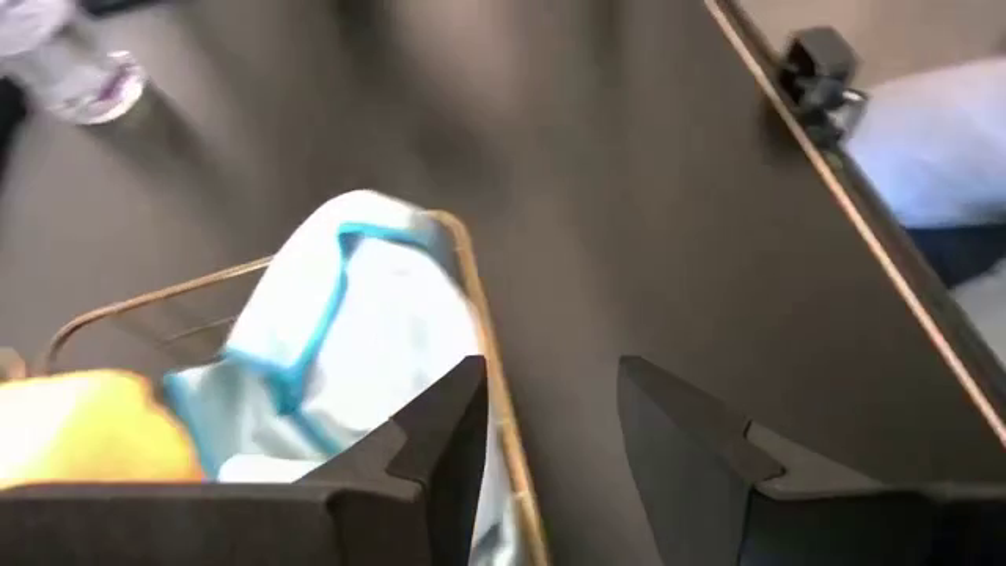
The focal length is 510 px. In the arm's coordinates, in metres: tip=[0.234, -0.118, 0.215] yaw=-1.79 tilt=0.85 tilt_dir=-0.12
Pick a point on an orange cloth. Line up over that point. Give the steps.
Orange cloth: at (88, 431)
Spot straight below the gripper: (566, 493)
Error right in the picture ~ -0.193 m
Error up in the picture ~ 0.011 m
Picture right, in the arm's axes = (cos(yaw), sin(yaw)) = (cos(-1.79), sin(-1.79)) = (-0.217, -0.976)
Picture up, in the arm's axes = (-sin(yaw), cos(yaw)) = (0.976, -0.217)
Move = error right * picture right + error up * picture up = -0.193 * (-0.217, -0.976) + 0.011 * (0.976, -0.217) = (0.053, 0.186) m
New position = tip + move = (0.234, -0.118) + (0.053, 0.186) = (0.287, 0.068) m
Length of the move = sqrt(0.053**2 + 0.186**2) = 0.193 m
Lined up before moving (within 0.02 m)? 0.193 >= 0.02, so no
